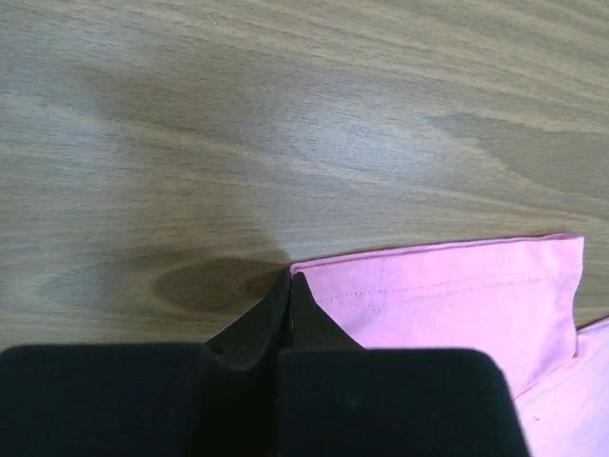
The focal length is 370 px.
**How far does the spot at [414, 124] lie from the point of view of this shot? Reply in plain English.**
The camera is separated from the spot at [414, 124] by 6.1 inches.

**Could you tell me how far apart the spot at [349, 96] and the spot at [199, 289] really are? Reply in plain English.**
Taking depth into account, the spot at [349, 96] and the spot at [199, 289] are 3.7 inches apart.

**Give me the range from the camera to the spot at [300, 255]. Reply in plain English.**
The image puts the spot at [300, 255] at a depth of 6.0 inches.

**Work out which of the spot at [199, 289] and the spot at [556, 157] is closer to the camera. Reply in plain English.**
Measured from the camera, the closer of the spot at [199, 289] and the spot at [556, 157] is the spot at [199, 289].

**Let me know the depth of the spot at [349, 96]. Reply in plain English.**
The range from the camera to the spot at [349, 96] is 5.6 inches.

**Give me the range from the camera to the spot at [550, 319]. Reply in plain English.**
Measured from the camera, the spot at [550, 319] is 8.5 inches away.

